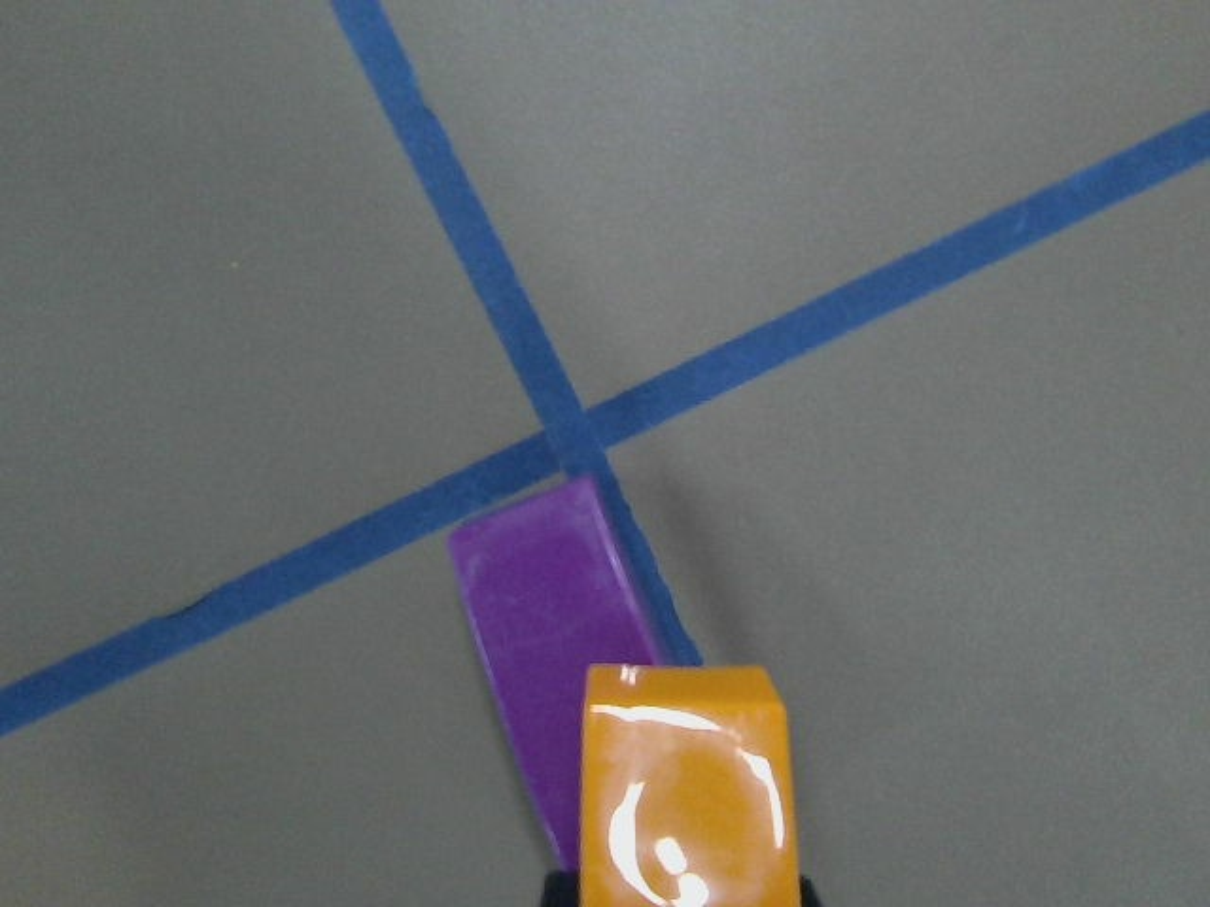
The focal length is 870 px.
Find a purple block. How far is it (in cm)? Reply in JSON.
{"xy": [556, 609], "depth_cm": 17.2}
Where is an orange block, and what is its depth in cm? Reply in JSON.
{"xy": [687, 817], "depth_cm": 12.8}
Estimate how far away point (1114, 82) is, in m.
0.193
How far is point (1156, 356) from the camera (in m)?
0.192
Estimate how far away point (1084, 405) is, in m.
0.192
